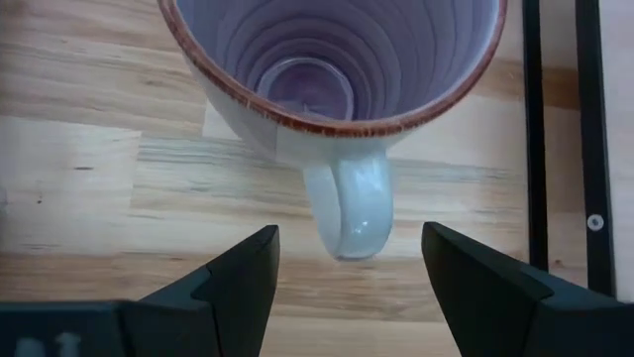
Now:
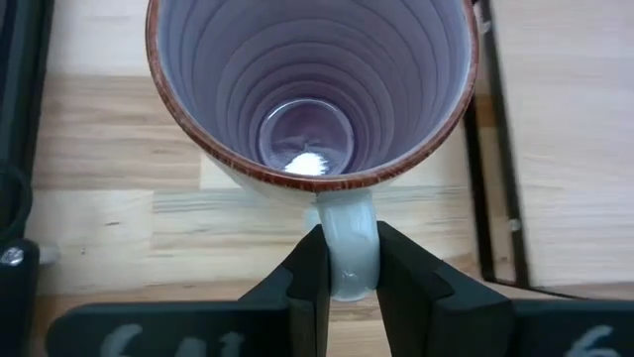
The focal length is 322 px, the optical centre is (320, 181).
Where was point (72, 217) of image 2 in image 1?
[29, 154]
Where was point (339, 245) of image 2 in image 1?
moved
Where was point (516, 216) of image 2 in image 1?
[602, 213]
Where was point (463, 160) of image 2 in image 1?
[522, 140]
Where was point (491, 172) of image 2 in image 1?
[553, 159]
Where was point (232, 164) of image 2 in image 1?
moved
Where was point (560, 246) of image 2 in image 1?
out of view
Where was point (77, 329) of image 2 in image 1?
on the gripper
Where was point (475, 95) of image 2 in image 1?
[541, 66]
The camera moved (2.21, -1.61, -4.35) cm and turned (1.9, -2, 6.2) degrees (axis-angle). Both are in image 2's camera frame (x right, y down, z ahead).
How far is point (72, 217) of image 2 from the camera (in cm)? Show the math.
Match in image 1: (29, 154)
Lens distortion: small
Corrected for the turn = (29, 154) rotated by (-1.9, 2, -6.2) degrees = (48, 195)
Parallax in x = 48 - 72 = -24 px
Pixels from centre = 48 - 320 = -272 px
Depth = (focal length * move right - pixels from centre * move ahead) / parallax = (322 * 2.21 - (-272) * (-4.35)) / (-24) = (711.62 - 1183.2) / (-24) = -471.58 / (-24) = 19.6 cm
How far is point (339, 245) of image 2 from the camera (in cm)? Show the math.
Match in image 1: it moved, so can't triangulate
Depth: about 9.1 cm
